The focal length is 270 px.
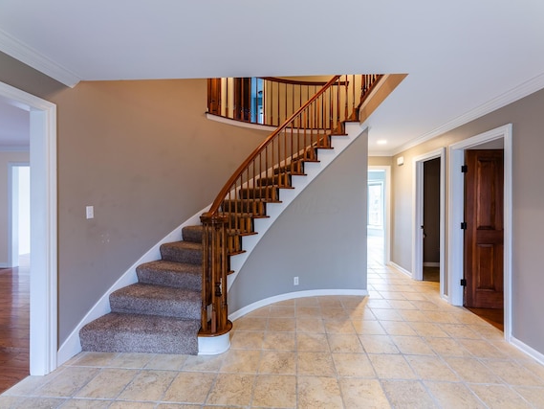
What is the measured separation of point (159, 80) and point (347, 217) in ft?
9.92

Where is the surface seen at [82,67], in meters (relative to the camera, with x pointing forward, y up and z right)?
(2.11, 1.06, -1.46)

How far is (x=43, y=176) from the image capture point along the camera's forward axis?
2065 millimetres

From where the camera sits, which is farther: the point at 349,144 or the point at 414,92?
the point at 349,144

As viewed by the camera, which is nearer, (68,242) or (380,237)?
(68,242)

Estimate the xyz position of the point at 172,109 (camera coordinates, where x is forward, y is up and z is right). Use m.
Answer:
(3.49, 1.22, -1.28)

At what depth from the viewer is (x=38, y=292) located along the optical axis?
6.85 feet

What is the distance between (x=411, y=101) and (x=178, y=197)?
3004 millimetres

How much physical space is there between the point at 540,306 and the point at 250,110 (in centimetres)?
448

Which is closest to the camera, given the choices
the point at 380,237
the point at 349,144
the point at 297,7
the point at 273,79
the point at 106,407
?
the point at 297,7

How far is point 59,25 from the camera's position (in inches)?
63.3

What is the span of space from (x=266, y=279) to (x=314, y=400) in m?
1.77

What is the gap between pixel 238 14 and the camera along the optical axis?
1.48 meters

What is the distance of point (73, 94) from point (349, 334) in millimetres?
3341

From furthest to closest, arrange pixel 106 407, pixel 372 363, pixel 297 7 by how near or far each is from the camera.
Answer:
1. pixel 372 363
2. pixel 106 407
3. pixel 297 7

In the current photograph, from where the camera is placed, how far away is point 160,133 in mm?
3314

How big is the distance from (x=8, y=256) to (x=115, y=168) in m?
4.62

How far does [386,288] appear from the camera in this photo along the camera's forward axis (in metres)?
4.06

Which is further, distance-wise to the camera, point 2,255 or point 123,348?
point 2,255

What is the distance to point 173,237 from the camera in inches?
139

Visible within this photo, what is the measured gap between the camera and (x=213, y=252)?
2404 millimetres

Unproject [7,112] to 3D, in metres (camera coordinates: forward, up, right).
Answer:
(3.14, 1.05, -3.02)

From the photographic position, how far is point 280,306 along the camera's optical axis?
11.3 ft
